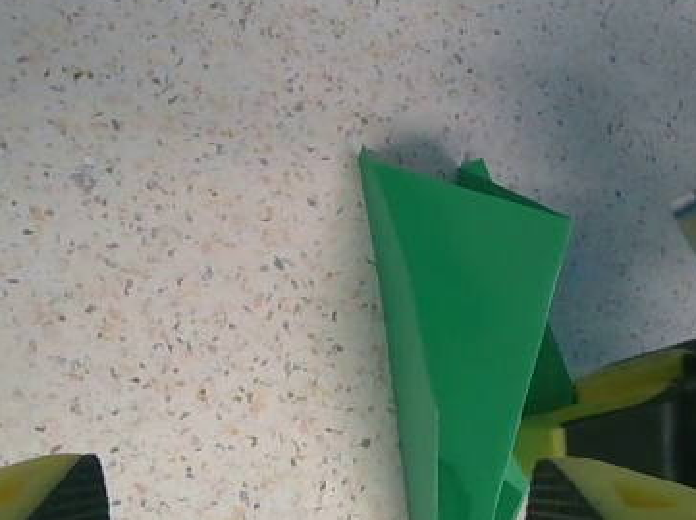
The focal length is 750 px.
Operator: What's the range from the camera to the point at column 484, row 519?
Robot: That's 10.6 inches.
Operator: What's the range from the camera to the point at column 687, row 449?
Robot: That's 9.5 inches.
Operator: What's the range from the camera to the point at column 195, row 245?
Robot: That's 9.8 inches.
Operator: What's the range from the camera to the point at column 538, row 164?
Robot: That's 13.4 inches.
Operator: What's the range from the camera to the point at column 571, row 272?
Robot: That's 13.7 inches.
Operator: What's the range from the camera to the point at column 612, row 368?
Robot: That's 12.1 inches.
